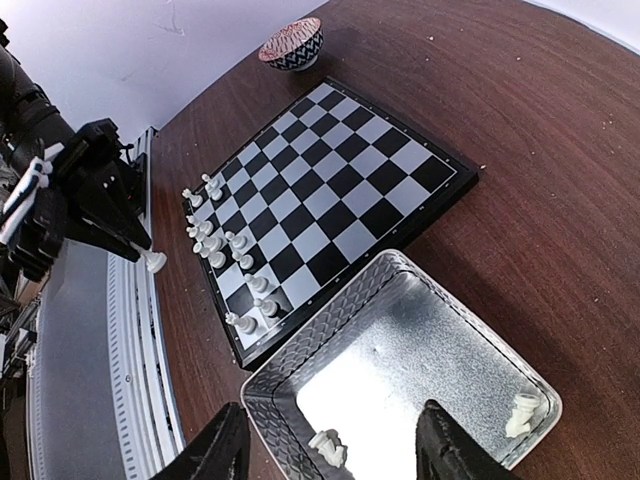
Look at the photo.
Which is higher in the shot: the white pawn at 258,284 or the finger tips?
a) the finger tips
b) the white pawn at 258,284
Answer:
b
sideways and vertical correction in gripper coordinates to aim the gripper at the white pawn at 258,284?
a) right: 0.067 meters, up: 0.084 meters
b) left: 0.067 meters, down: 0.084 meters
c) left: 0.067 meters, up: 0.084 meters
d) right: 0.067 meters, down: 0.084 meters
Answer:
b
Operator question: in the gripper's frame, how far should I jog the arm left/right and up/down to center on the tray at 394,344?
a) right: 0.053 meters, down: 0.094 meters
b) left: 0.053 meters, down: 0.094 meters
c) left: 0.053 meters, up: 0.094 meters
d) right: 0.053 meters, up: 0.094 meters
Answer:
a
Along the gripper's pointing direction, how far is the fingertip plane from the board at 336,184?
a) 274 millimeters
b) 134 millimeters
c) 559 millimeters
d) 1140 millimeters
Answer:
a
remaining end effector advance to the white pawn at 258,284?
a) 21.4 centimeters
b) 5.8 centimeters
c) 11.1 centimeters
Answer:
a
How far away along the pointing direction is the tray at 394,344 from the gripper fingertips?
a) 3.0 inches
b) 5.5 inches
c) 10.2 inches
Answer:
b
